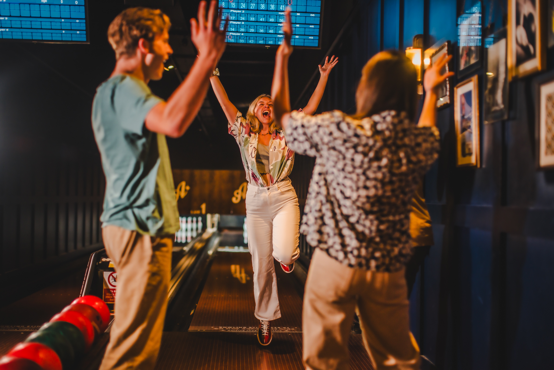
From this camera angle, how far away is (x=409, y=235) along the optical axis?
3.92 feet

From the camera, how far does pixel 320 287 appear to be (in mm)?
1157

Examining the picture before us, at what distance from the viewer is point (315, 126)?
1.11 meters

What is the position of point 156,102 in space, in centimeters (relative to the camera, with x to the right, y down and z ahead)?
(-37, -26, 110)

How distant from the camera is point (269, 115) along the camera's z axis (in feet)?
8.31

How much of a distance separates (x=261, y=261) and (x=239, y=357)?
2.10ft

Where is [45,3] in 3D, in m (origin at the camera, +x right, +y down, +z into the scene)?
(-2.02, -1.58, 3.10)

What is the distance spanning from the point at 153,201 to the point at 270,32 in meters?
2.67

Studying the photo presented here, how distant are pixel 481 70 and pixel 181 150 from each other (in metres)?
10.6

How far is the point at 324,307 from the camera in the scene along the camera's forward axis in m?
1.15

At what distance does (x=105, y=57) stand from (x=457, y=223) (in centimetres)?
523

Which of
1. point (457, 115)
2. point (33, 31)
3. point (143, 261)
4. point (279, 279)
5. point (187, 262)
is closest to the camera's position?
point (143, 261)

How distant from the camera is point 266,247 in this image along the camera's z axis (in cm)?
252

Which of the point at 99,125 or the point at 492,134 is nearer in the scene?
the point at 99,125

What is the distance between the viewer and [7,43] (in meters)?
4.08

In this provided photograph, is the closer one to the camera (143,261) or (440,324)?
(143,261)

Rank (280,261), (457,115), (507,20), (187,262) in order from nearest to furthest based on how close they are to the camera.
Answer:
(507,20) < (457,115) < (280,261) < (187,262)

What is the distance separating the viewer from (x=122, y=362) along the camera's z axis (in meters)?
1.09

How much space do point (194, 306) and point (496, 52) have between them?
11.9 feet

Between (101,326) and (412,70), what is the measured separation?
7.95ft

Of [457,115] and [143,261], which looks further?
[457,115]

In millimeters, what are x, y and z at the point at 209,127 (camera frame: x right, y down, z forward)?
(-2098, -1770, 11086)

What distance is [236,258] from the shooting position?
7.60 meters
